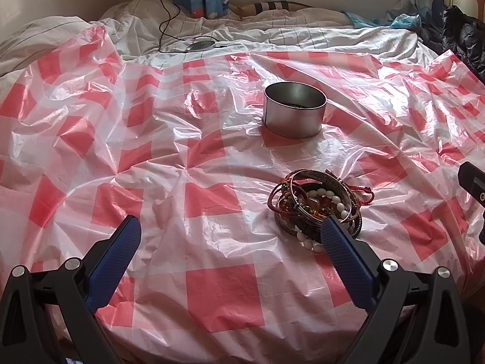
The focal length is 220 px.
**Question:** What would you say the width of the round metal tin located at (x=294, y=110) is? Use cm.
**Answer:** 8.8

**Question:** If you measured straight from the red-and-white checked plastic sheet located at (x=195, y=150) to the round metal tin located at (x=294, y=110) with a ruler, what would you get? Use cm.
**Answer:** 14.9

